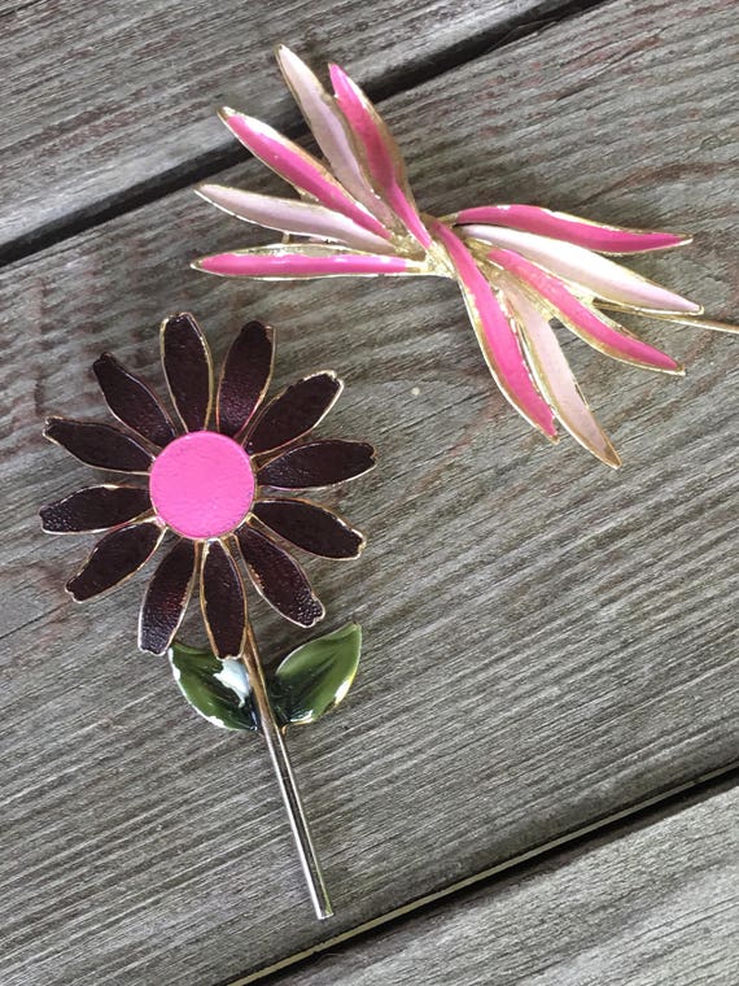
Operator: How far does the pink and white petal brooch at (458, 248) extend at its longest? Answer in cm.
Robot: 8.8 cm, roughly.
Operator: How long is the pink enamel petal at (572, 228), measured along its longest visible side? Answer in cm.
Robot: About 3.9 cm, I think.
Operator: Okay, and how long is the white enamel petal at (584, 269)? Answer in cm.
Robot: I'd say 4.2 cm.
Operator: How wide should I open the fingers to get around the white enamel petal at (584, 269)? Answer in cm.
Robot: Close to 0.6 cm.
